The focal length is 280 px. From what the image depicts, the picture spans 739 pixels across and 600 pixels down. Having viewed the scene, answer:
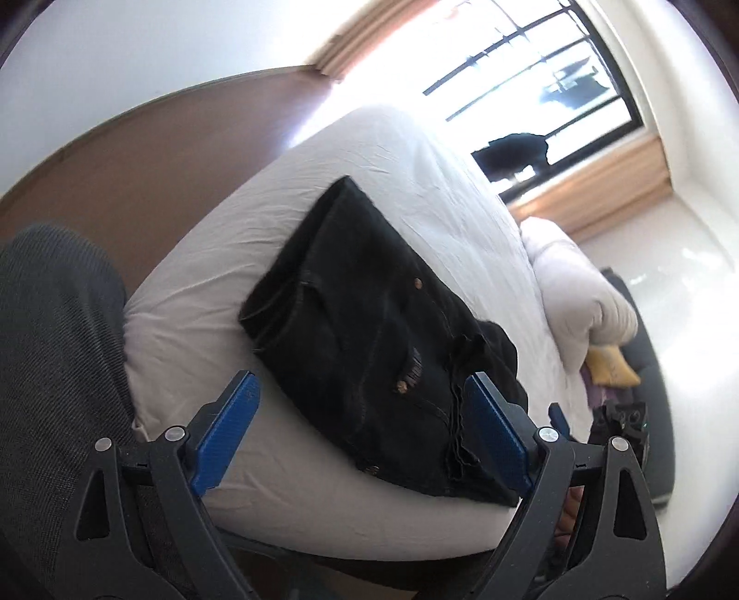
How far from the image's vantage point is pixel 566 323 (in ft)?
3.54

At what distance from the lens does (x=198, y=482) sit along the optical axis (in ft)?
0.20

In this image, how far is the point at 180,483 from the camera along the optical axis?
0.06 metres

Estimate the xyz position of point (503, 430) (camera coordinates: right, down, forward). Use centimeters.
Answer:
(4.3, 4.1, 7.6)

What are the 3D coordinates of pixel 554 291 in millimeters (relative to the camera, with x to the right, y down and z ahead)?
(919, -41, 1190)

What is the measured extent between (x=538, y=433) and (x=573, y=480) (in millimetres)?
21

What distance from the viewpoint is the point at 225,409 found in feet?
0.29

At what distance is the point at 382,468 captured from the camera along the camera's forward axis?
195mm

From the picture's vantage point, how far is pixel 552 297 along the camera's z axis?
1.18 metres

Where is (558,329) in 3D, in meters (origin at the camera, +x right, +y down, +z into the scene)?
(0.879, 0.133, 1.103)

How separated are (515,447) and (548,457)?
0.01 metres

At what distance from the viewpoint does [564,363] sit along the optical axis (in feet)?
3.67

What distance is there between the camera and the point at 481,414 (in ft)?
0.30

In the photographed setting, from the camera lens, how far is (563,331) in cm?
108.2
